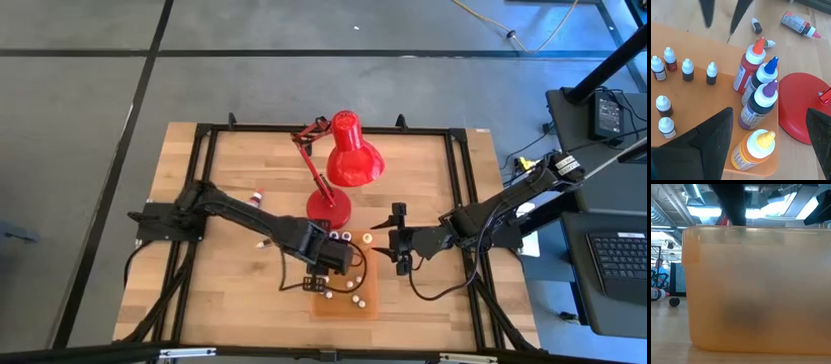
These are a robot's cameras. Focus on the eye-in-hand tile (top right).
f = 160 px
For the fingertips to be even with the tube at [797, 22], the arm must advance 381 mm.
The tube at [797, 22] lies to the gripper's right.
